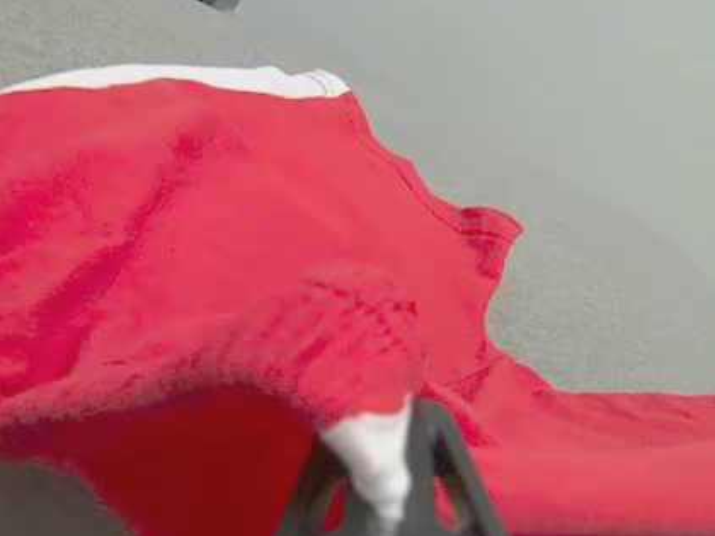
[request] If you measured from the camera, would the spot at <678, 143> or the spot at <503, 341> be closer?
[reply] spot at <503, 341>
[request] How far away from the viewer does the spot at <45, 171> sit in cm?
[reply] 23.5
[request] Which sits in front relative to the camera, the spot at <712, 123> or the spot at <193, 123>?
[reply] spot at <193, 123>
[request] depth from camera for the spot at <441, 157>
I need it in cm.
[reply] 50.9
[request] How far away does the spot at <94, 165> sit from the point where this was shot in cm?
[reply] 24.7
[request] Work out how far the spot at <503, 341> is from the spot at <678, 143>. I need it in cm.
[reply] 77.6
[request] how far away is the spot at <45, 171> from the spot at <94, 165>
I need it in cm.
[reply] 1.6
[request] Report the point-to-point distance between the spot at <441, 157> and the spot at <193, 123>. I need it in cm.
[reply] 24.5
